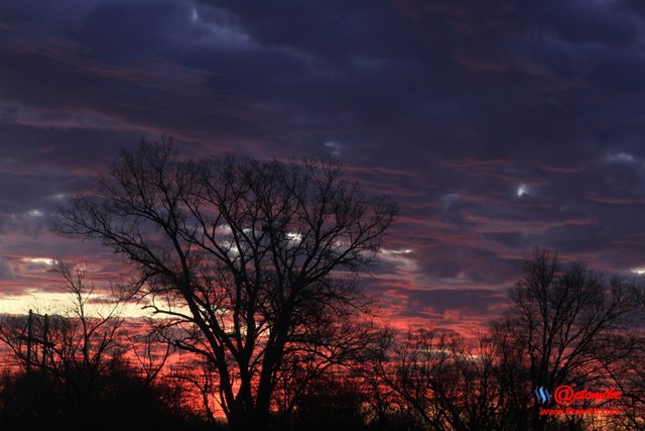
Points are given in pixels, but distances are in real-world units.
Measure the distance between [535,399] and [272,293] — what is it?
19.4m

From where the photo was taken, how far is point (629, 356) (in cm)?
4534

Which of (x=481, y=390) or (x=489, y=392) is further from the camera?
(x=489, y=392)

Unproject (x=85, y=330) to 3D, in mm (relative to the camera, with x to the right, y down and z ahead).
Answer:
(-9991, 4836, 29328)

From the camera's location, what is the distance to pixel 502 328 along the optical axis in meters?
48.2

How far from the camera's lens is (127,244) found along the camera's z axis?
113 feet

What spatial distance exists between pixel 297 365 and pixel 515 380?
409 inches

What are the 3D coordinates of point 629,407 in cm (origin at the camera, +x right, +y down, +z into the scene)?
(1842, 1149, 4181)

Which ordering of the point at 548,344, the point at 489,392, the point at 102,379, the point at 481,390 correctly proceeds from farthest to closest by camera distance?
the point at 548,344 → the point at 102,379 → the point at 489,392 → the point at 481,390

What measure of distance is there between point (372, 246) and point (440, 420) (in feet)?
36.6

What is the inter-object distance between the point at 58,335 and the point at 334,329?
44.9 feet

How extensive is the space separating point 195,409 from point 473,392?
3664cm

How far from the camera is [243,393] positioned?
33312 mm

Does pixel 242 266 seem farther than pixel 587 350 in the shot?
No

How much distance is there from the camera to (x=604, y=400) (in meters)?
43.6

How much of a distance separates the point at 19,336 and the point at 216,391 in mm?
10204

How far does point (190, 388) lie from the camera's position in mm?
49688

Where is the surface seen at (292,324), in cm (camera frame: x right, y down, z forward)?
(-143, 523, 3350)

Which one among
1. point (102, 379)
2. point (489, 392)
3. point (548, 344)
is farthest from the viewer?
point (548, 344)

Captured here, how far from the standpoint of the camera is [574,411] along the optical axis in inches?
1704

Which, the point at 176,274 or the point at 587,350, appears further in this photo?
the point at 587,350

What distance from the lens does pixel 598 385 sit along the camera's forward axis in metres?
45.0

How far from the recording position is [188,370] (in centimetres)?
4188
